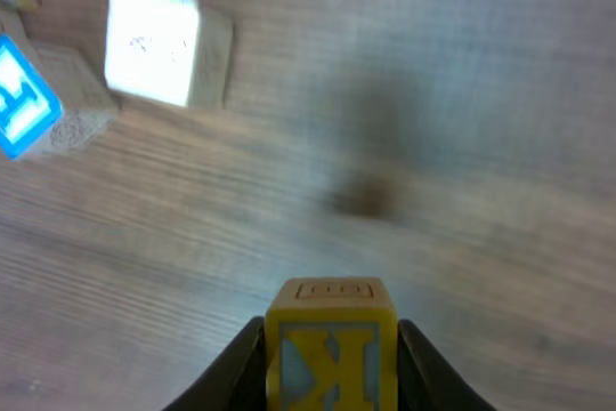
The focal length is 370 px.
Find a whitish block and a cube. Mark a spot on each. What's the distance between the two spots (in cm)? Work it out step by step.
Whitish block: at (168, 34), depth: about 11.4 cm
Cube: at (330, 315), depth: about 8.5 cm
Gap across the image: about 9.3 cm
Depth gap = 11.4 - 8.5 = 2.9 cm
Distance = sqrt(gap across the image^2 + depth gap^2) = sqrt(9.3^2 + 2.9^2) = 9.7 cm
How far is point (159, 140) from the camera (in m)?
0.155
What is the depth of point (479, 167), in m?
0.141
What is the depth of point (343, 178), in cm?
14.8
